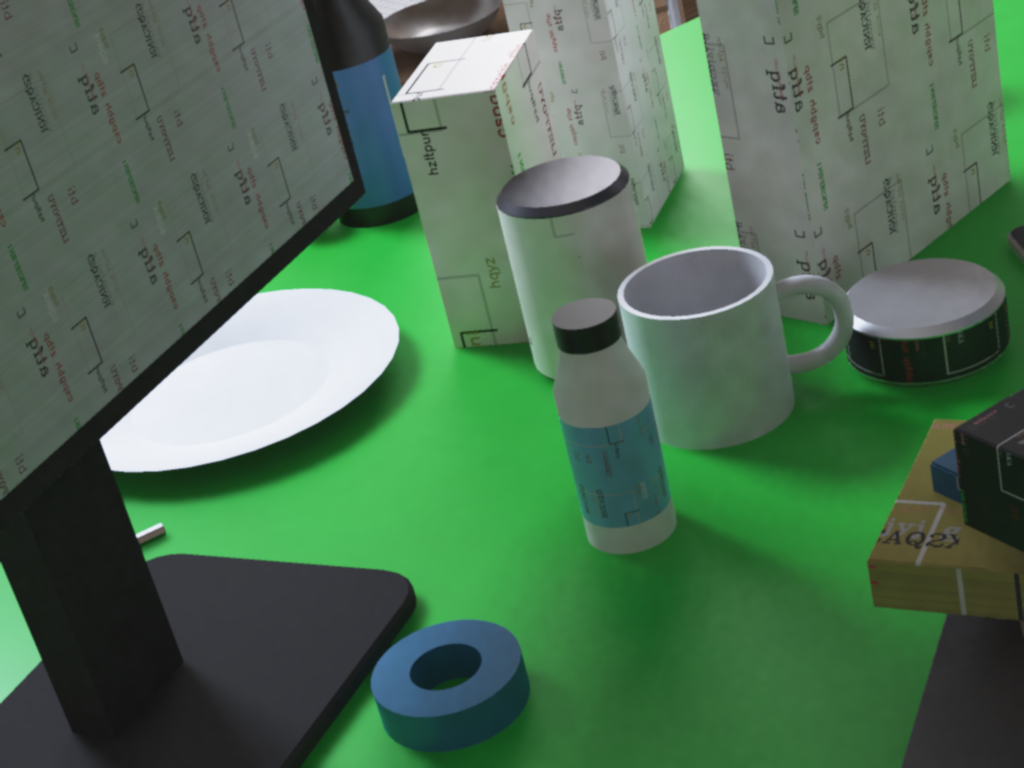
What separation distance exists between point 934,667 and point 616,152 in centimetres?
53.5

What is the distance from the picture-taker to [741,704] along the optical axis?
2.477ft

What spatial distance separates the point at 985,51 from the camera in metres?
1.085

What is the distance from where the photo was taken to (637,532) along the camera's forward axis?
86.4cm

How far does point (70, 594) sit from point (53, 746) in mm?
81

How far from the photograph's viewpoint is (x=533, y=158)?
106.7 cm

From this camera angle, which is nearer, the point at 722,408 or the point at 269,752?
the point at 269,752

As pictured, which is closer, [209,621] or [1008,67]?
[209,621]

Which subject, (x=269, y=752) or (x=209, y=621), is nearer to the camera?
(x=269, y=752)

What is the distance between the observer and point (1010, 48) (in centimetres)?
132.7

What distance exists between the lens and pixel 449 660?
80.8 cm

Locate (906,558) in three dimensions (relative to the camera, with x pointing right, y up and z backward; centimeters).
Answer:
(14.8, -6.6, -69.1)

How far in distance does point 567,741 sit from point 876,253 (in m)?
0.405

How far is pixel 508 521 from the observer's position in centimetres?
91.7

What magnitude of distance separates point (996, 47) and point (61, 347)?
1.996 feet

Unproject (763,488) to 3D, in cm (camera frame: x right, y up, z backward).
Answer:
(12.2, -5.1, -89.3)

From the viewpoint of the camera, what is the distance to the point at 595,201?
0.971 m
